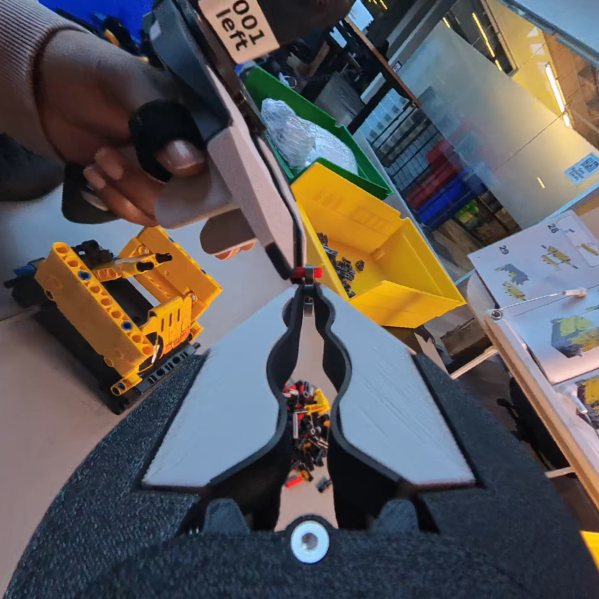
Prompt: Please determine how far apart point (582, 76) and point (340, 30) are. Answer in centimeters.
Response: I get 272.4 cm.

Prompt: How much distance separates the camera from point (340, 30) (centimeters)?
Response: Looks like 350.7 cm.

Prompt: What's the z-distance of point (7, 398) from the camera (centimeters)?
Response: I'd estimate 19.4 cm.

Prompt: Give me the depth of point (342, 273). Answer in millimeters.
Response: Estimated at 505 mm.

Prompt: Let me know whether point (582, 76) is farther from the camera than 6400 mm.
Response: No

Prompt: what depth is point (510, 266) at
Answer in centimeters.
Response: 40.6 cm or so.

